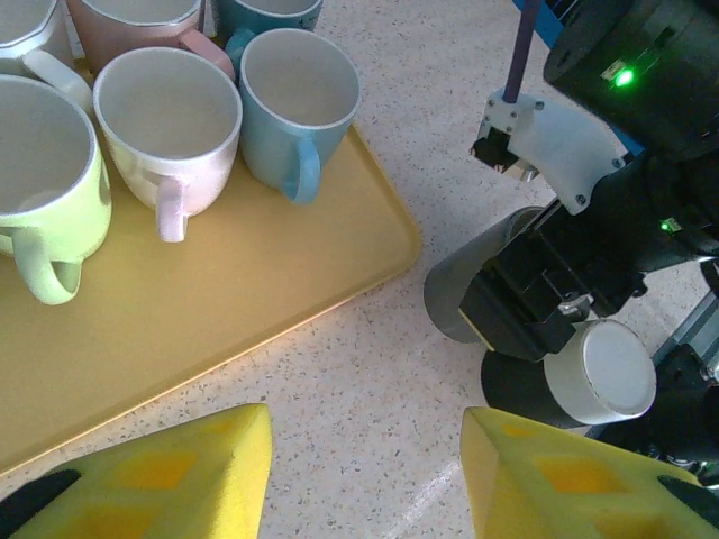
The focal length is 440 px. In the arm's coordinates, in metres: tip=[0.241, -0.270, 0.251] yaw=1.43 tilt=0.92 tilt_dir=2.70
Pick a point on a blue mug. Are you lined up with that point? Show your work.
Blue mug: pixel (298, 81)
Going straight down, the gripper lands at: (243, 442)
Gap right in the picture ≈ 0.004 m
Gap up in the picture ≈ 0.239 m
Picture right, in the arm's axes = (cos(yaw), sin(yaw)) = (cos(1.43), sin(1.43)) = (0.140, 0.990)
Picture up, in the arm's axes = (-sin(yaw), cos(yaw)) = (-0.990, 0.140)
Move = gap right × picture right + gap up × picture up = 0.004 × (0.140, 0.990) + 0.239 × (-0.990, 0.140) = (-0.236, 0.037) m
Goal = tip + move = (0.241, -0.270) + (-0.236, 0.037) = (0.005, -0.233) m
Length of the move = √((-0.236)² + 0.037²) = 0.239 m
Lined up (within 0.02 m)? 0.239 ≥ 0.02, so no
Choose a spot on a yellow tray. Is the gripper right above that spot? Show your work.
Yellow tray: pixel (161, 313)
Going straight down, the gripper lands at: (243, 442)
Gap right in the picture ≈ -0.066 m
Gap up in the picture ≈ 0.084 m
Picture right, in the arm's axes = (cos(yaw), sin(yaw)) = (cos(1.43), sin(1.43)) = (0.140, 0.990)
Picture up, in the arm's axes = (-sin(yaw), cos(yaw)) = (-0.990, 0.140)
Move = gap right × picture right + gap up × picture up = -0.066 × (0.140, 0.990) + 0.084 × (-0.990, 0.140) = (-0.092, -0.054) m
Goal = tip + move = (0.241, -0.270) + (-0.092, -0.054) = (0.149, -0.324) m
Length of the move = √((-0.092)² + (-0.054)²) = 0.107 m
Lined up (within 0.02 m)? 0.107 ≥ 0.02, so no
